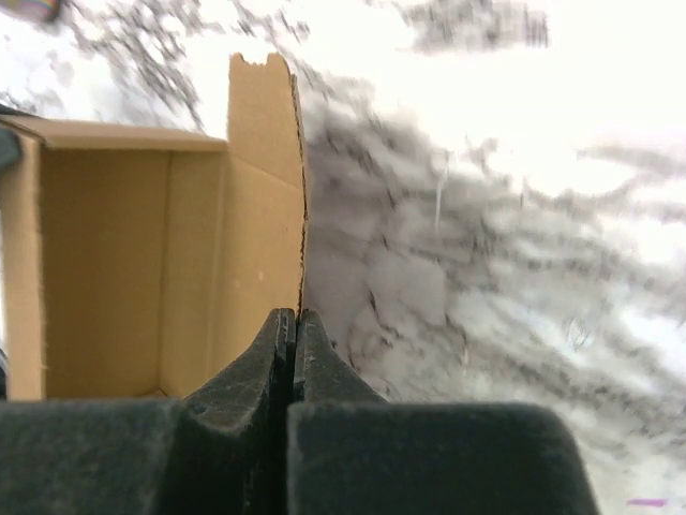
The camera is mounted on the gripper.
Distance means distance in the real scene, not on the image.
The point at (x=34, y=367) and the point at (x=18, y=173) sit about 8.1 cm from each other.
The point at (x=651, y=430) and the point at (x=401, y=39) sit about 19.3 cm from each other.
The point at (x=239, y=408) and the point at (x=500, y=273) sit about 15.5 cm from each other.
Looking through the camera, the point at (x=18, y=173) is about 17.5 cm away.
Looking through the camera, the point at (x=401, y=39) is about 22.1 cm away.
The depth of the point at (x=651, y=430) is 17.7 cm.
